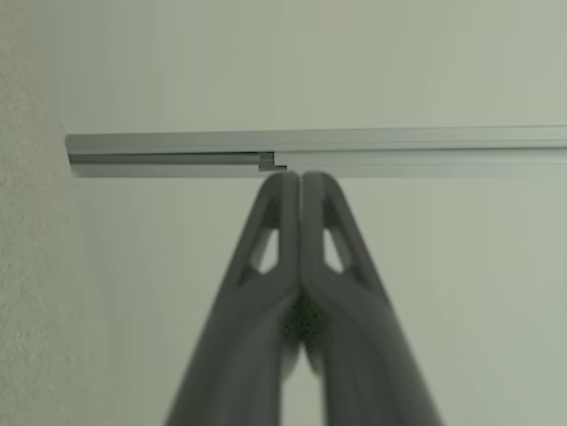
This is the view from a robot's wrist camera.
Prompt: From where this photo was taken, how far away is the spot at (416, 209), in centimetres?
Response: 74.8cm

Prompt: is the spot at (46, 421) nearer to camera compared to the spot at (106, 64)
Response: yep

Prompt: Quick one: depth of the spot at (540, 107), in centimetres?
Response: 69.5cm

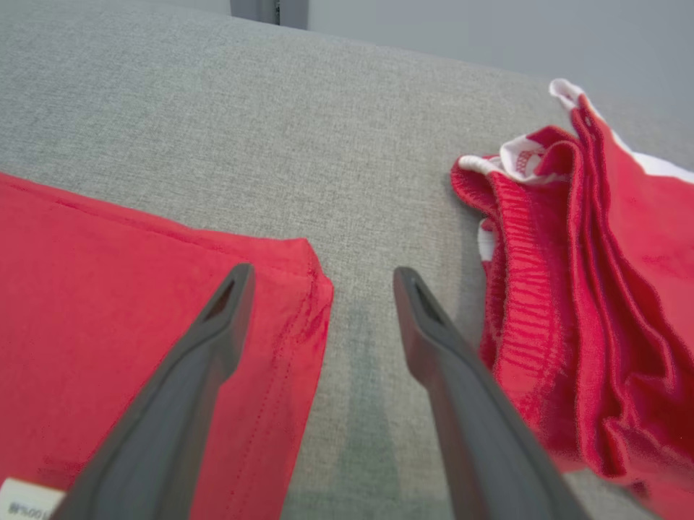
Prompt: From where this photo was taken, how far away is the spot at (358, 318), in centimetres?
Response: 14.8cm

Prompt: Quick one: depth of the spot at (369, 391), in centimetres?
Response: 13.8cm

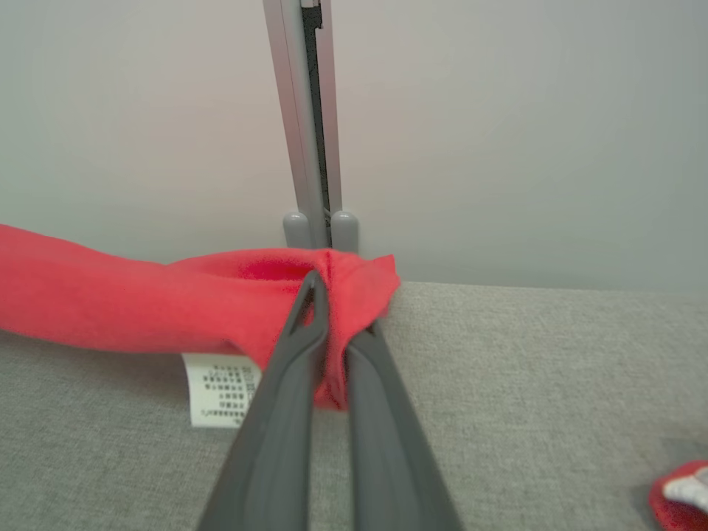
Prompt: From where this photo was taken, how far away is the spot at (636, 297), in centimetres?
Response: 24.3cm

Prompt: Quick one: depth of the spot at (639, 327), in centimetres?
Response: 21.5cm

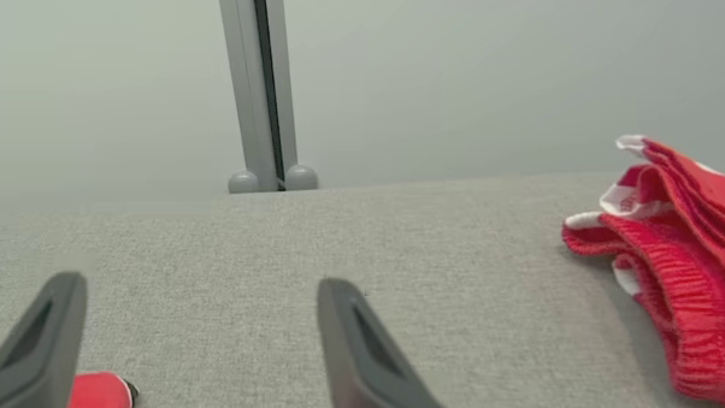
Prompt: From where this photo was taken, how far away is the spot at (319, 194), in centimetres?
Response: 43.3cm

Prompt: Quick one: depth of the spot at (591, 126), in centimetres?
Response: 72.1cm

